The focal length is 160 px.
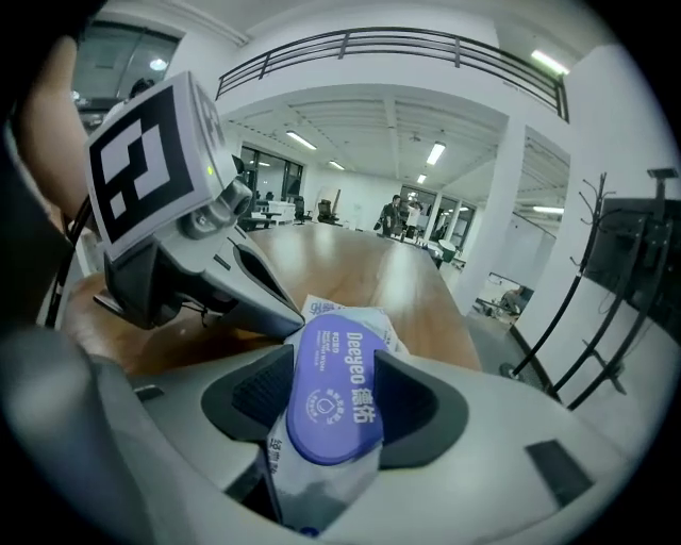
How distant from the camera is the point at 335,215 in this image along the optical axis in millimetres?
6129

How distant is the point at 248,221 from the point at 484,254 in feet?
7.854

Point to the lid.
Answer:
(335, 389)

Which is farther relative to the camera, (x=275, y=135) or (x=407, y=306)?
(x=275, y=135)

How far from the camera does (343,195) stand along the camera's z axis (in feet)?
19.064

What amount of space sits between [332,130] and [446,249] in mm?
5108

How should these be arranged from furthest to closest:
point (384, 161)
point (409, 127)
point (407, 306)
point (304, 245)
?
point (384, 161)
point (409, 127)
point (304, 245)
point (407, 306)

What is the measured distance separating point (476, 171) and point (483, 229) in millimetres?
2683

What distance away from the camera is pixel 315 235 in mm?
617

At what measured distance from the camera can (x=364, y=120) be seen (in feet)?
7.796

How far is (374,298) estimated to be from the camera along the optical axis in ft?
0.890

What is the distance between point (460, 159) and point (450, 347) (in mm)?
4309

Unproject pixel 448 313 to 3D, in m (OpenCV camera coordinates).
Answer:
(0.206, 0.080, 0.260)

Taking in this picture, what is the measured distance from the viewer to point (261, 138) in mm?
3837

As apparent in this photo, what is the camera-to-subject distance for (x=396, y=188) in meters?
5.263

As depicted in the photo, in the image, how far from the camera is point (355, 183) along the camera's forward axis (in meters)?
5.535

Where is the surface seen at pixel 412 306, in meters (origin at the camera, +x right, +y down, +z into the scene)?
(0.132, 0.064, 0.268)

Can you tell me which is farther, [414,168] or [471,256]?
[414,168]
